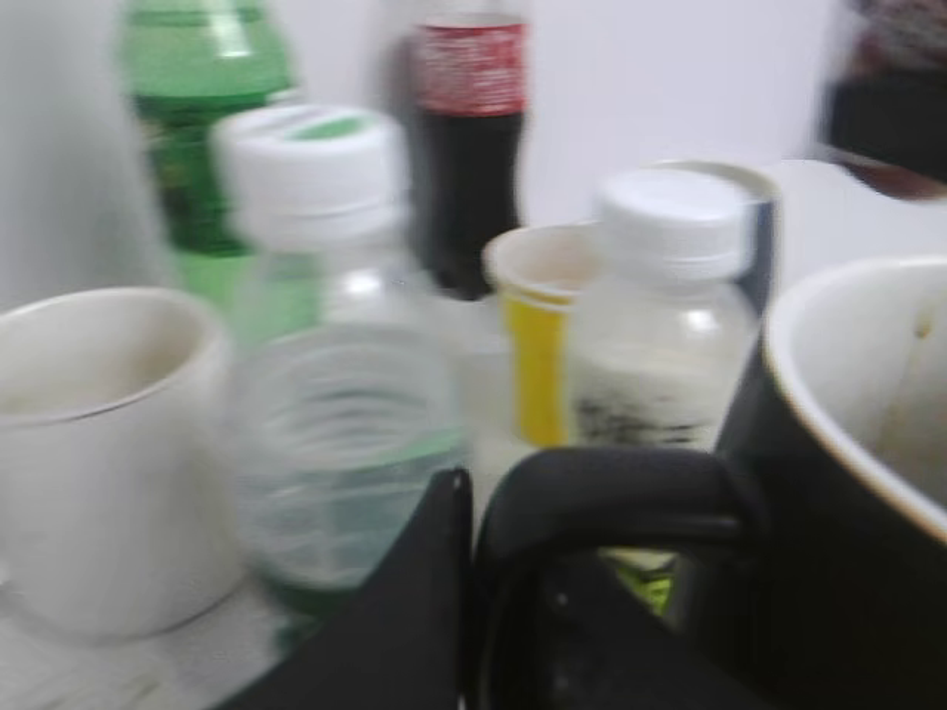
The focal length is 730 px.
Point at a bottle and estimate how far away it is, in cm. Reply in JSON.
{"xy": [468, 43], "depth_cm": 37.8}
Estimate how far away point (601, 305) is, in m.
0.20
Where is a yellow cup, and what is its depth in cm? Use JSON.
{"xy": [540, 266], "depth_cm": 31.4}
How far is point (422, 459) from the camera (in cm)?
15.9
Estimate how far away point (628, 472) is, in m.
0.08
